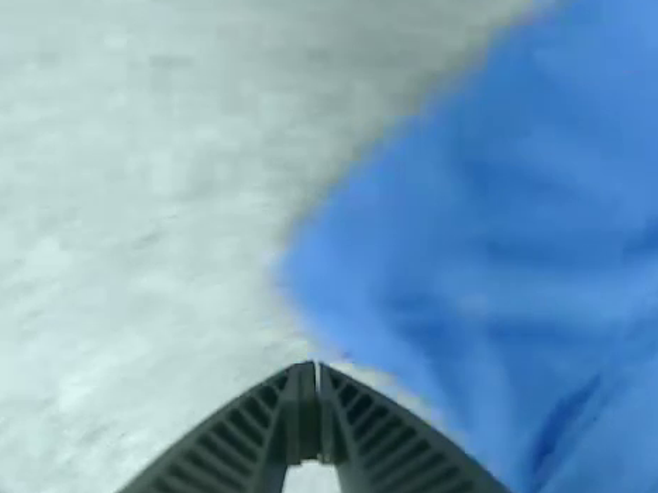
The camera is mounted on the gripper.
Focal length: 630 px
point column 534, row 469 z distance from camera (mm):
236
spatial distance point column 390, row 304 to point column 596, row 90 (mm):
104
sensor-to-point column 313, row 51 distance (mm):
233
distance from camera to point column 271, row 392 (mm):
121
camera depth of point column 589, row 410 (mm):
232
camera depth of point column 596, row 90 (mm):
222
